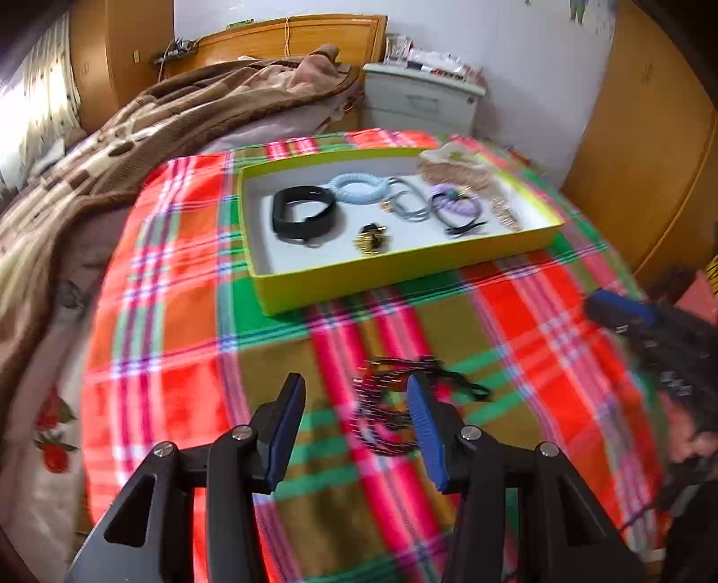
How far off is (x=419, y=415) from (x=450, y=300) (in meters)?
0.100

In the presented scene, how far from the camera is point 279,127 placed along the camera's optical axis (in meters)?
0.489

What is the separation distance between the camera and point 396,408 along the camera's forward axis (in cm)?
13.7

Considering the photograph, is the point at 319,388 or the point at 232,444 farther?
the point at 319,388

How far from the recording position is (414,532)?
98 millimetres

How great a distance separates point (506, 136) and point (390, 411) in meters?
1.356

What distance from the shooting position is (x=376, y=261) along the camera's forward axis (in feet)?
0.505

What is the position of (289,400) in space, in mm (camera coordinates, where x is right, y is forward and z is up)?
(-24, 96, -34)

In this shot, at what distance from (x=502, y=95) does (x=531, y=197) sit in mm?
1164

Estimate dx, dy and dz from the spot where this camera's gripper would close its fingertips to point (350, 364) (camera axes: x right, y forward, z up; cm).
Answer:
(-0.2, 1.8, 0.4)

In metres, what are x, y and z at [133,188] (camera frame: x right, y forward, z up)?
(-0.348, 0.298, 0.189)

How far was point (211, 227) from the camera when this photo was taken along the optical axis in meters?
0.208

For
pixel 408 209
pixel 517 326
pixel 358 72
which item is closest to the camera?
pixel 517 326

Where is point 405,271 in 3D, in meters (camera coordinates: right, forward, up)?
(0.032, 0.174, 0.024)

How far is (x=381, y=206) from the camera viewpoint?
231mm

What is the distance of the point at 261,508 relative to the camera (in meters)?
0.100

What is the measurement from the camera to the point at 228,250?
19.3 cm

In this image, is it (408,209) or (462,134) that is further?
(462,134)

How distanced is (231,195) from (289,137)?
0.393 metres

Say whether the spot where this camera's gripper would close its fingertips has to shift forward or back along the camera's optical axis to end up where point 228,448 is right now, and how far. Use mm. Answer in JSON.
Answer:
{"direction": "back", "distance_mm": 63}

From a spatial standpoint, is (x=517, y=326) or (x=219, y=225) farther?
(x=219, y=225)

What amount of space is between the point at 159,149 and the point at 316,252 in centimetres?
41.6

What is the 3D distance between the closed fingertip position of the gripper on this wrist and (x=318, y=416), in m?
0.027

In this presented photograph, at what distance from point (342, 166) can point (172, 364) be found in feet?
0.753

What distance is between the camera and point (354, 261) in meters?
0.148

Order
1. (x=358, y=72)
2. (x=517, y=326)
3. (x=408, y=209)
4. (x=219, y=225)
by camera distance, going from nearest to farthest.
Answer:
1. (x=517, y=326)
2. (x=219, y=225)
3. (x=408, y=209)
4. (x=358, y=72)

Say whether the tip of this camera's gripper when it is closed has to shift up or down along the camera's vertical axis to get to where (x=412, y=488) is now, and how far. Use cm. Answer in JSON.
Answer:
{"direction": "down", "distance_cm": 5.3}
